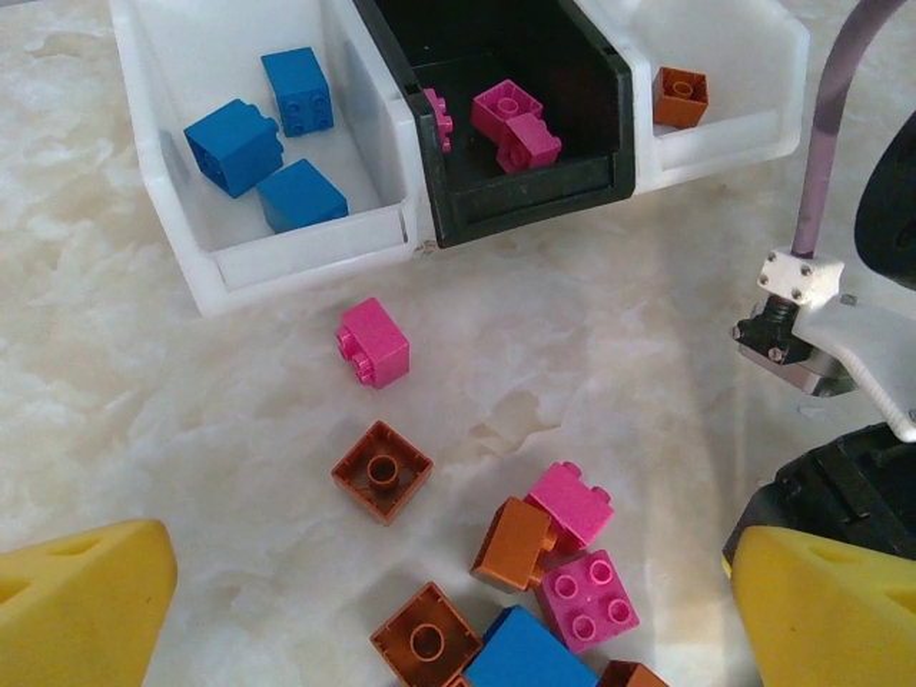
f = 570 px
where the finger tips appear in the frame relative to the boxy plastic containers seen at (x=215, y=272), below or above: Below.
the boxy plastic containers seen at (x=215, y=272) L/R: Left.
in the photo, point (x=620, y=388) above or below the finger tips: Above.
